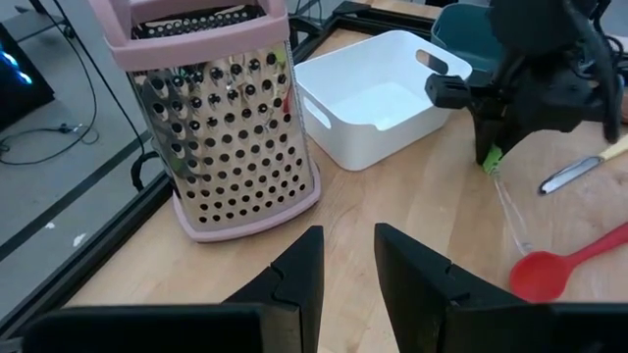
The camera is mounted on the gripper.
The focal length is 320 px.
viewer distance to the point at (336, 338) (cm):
26.3
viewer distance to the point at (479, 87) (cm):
33.0
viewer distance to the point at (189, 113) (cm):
21.6
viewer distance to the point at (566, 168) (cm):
38.1
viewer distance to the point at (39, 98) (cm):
174.4
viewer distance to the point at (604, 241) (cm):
30.5
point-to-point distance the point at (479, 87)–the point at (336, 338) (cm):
28.4
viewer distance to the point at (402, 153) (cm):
40.5
